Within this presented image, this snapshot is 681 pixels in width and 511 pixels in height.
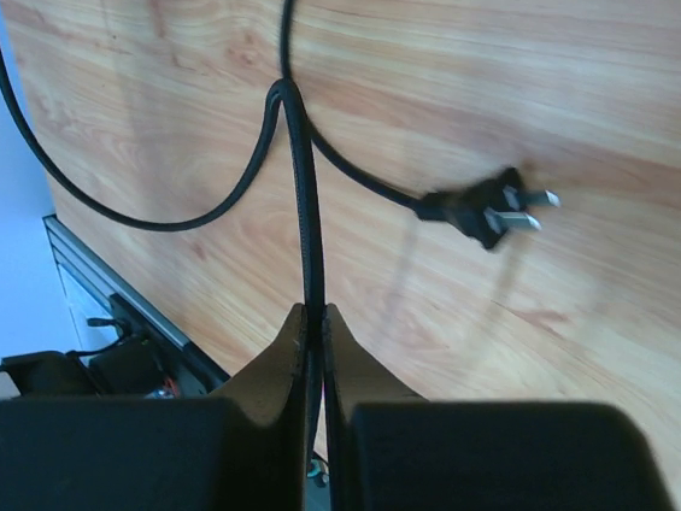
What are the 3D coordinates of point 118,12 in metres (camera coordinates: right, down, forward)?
(-0.156, -0.171, 0.318)

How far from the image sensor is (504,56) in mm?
159

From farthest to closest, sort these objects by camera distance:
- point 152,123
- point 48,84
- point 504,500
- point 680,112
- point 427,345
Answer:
point 48,84 → point 152,123 → point 427,345 → point 680,112 → point 504,500

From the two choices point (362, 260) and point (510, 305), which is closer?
point (510, 305)

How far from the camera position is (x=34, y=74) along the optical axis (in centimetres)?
48.4

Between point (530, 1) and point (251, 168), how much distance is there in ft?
0.57

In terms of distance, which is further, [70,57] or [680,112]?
[70,57]

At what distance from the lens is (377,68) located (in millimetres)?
194

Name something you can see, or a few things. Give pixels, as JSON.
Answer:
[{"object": "thin black cord", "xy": [306, 205]}]

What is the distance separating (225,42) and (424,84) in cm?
12.9

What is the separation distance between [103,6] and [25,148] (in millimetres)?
350

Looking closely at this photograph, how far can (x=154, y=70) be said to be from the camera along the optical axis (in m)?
0.31

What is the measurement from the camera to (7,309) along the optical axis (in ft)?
2.17

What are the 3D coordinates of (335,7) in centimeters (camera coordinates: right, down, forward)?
(-0.2, -10.5, 19.7)

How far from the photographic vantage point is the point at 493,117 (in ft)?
0.56

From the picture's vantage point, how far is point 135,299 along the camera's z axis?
0.50 metres

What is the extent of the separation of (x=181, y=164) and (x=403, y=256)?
19.5 centimetres

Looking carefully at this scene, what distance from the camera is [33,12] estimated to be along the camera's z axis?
1.391ft
